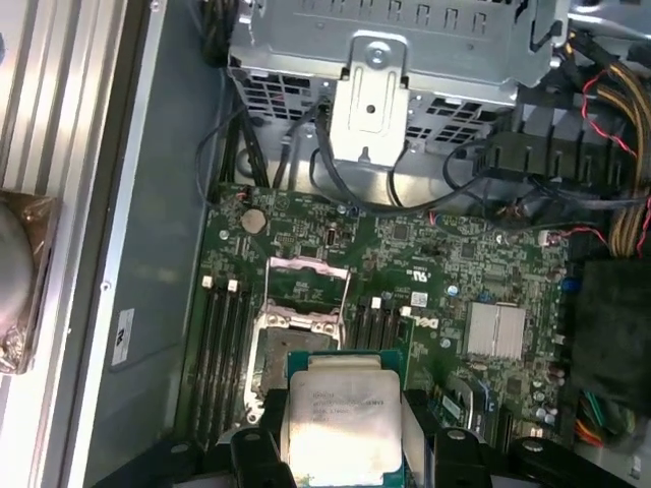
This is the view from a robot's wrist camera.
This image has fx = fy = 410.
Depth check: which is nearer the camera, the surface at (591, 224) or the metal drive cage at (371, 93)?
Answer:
the metal drive cage at (371, 93)
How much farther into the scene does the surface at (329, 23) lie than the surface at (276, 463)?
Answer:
167 mm
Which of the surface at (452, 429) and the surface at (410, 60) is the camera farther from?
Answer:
the surface at (410, 60)
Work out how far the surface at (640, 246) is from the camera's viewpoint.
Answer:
272 mm
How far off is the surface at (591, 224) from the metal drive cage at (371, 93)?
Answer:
196 mm
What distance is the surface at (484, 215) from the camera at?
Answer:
329 mm
